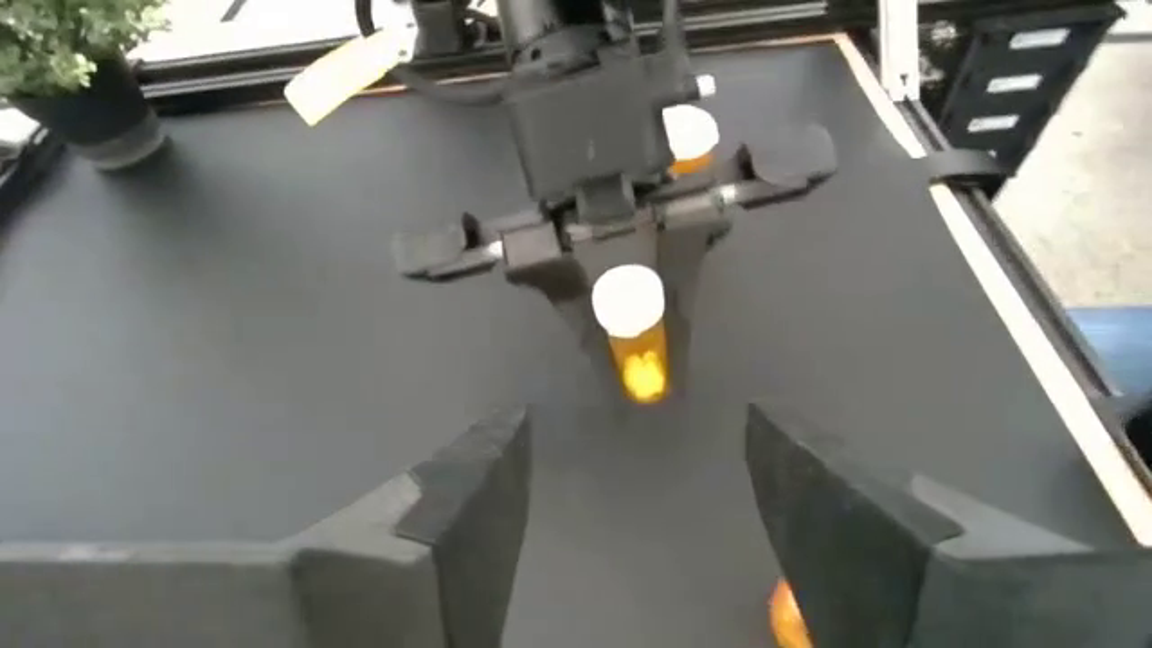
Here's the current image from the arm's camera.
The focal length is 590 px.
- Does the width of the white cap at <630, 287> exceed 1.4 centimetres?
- yes
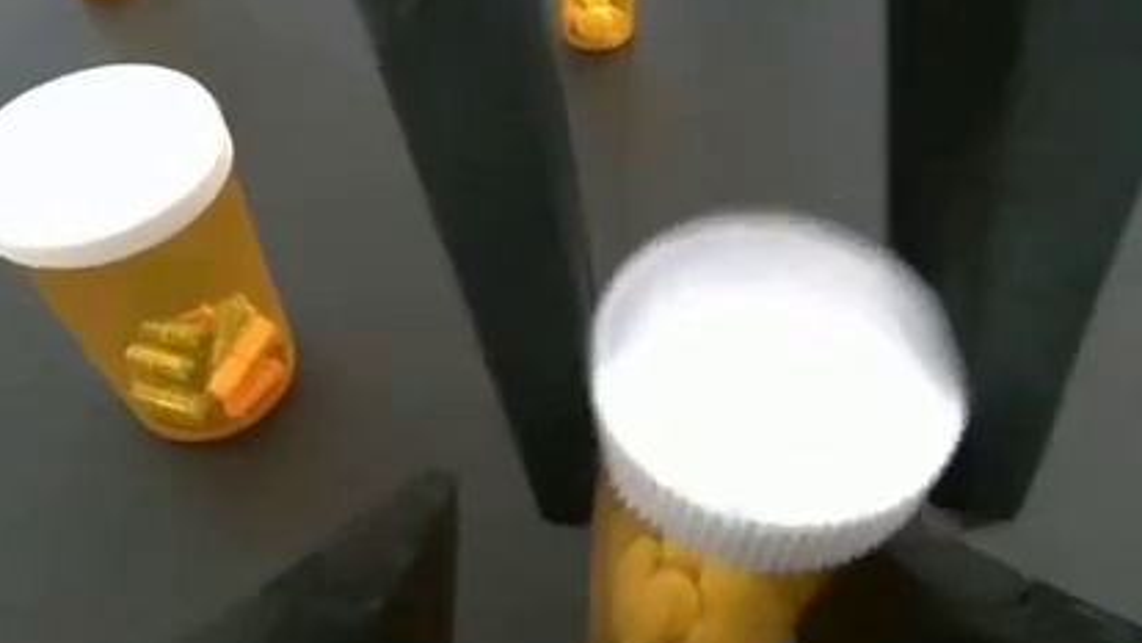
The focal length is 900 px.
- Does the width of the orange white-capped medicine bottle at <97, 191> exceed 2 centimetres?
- yes
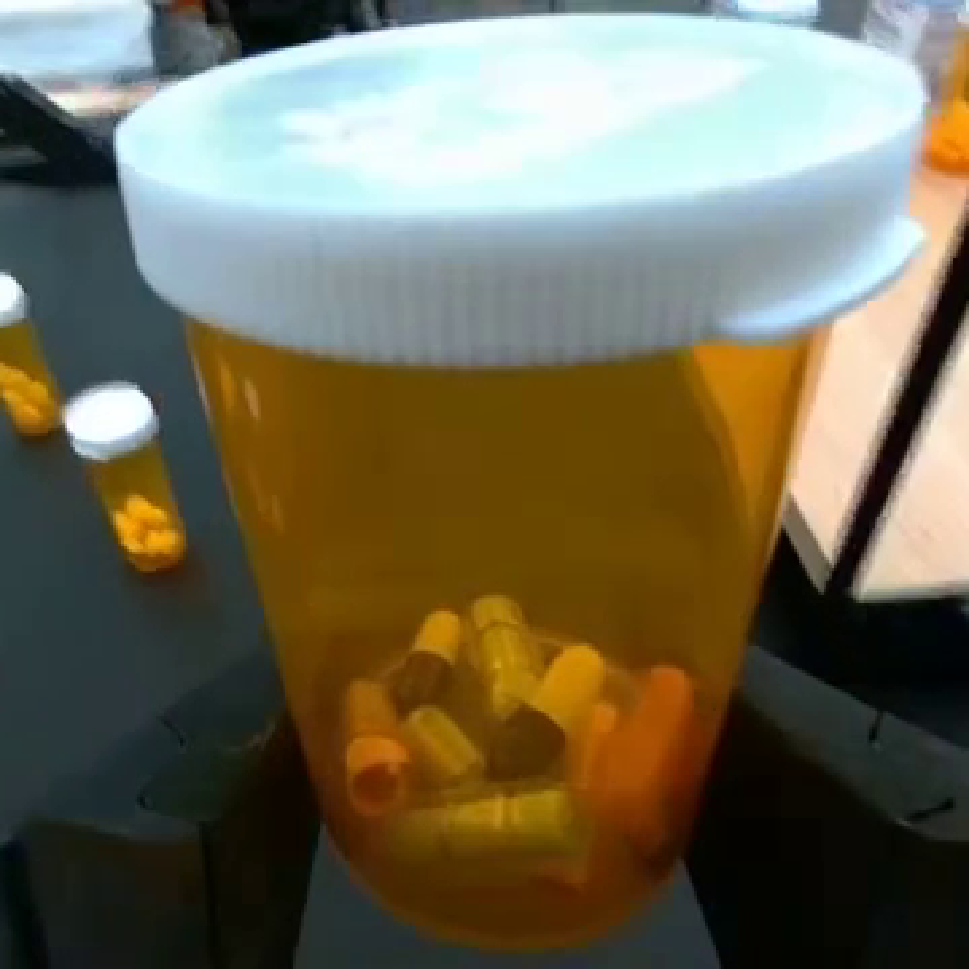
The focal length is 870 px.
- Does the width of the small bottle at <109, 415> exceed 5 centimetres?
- no
